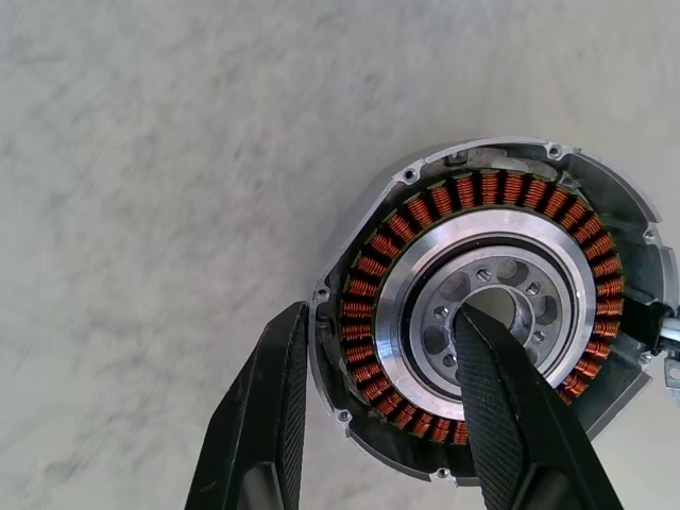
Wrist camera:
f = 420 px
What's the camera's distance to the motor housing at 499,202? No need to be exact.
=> 10cm
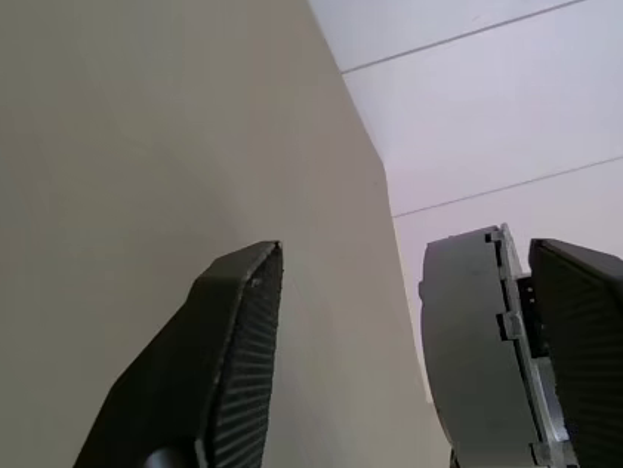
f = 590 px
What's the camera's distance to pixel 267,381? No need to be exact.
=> 9cm
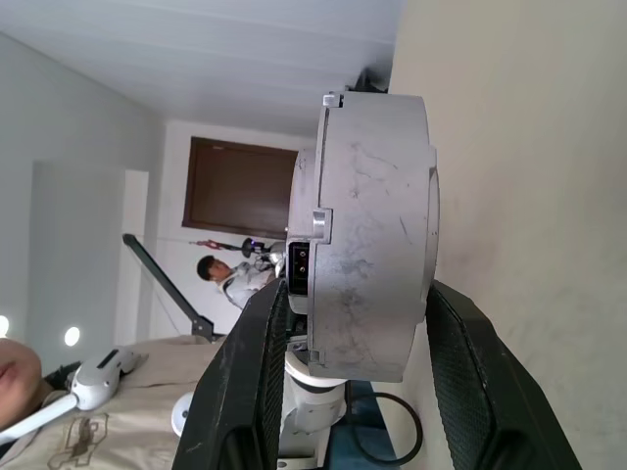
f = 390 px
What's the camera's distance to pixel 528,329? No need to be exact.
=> 21cm
